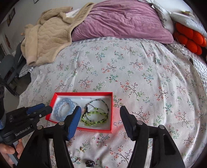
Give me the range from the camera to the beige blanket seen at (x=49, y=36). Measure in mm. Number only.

513

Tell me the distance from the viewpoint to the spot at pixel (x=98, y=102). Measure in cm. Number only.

20.1

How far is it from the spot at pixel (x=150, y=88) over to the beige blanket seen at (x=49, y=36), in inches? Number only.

33.5

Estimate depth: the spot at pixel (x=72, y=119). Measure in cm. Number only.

8.0

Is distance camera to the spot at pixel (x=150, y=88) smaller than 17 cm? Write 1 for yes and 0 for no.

0

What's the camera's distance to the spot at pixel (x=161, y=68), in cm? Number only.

26.5

